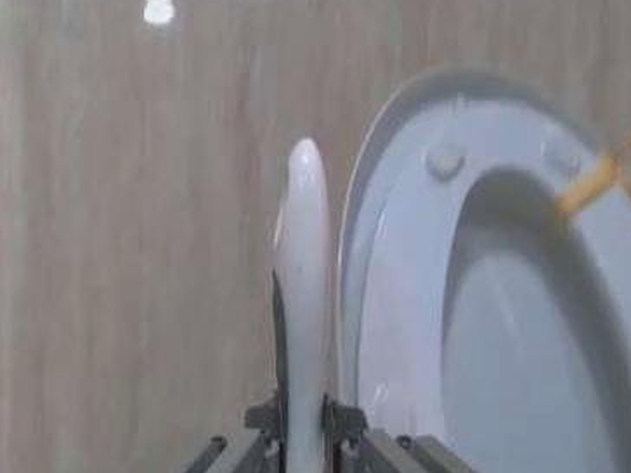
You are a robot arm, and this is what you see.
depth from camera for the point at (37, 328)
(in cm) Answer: 71 centimeters
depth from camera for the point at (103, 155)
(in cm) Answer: 76 centimeters
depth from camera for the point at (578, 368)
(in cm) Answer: 60 centimeters
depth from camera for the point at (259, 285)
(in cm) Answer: 80 centimeters
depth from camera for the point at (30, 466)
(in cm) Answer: 69 centimeters
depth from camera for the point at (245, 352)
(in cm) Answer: 78 centimeters
